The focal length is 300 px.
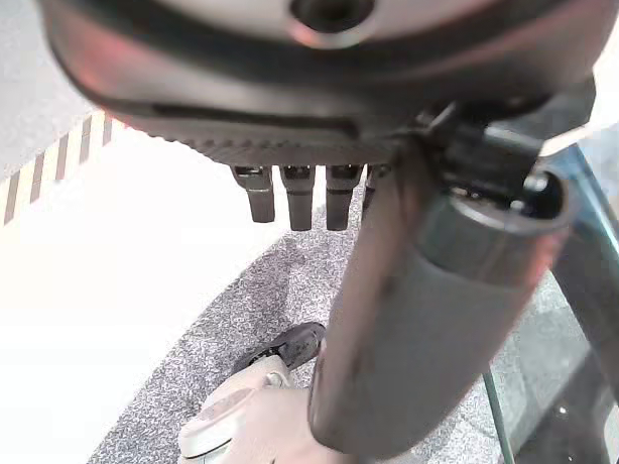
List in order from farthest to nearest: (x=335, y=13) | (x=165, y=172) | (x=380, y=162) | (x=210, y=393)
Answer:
(x=165, y=172) > (x=210, y=393) > (x=380, y=162) > (x=335, y=13)

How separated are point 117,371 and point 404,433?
62.8 cm

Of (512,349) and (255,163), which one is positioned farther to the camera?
(512,349)

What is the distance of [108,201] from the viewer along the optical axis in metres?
0.629

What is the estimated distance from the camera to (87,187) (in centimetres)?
63.3

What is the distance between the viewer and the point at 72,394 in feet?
1.740

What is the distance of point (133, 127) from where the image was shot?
68mm

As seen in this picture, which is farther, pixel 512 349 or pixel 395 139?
pixel 512 349

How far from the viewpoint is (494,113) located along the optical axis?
0.164 feet

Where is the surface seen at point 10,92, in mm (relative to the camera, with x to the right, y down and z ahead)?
(-621, -290, 663)

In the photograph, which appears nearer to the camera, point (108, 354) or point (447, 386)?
point (447, 386)

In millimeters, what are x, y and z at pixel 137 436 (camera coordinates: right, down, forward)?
(-286, 341, 514)

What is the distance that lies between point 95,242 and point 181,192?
184 mm

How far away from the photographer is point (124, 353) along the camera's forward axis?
556 mm

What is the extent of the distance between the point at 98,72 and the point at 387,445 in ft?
0.334

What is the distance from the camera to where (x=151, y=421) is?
0.522m

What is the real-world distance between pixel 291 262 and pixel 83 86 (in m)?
0.573

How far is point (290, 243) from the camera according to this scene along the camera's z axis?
0.635 m

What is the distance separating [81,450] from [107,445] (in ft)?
0.142

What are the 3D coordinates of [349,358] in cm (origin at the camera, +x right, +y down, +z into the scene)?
(0.8, 2.7, 6.3)

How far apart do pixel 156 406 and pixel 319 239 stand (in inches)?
16.34

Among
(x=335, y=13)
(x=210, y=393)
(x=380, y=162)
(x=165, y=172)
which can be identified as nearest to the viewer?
(x=335, y=13)

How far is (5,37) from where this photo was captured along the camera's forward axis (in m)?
0.688
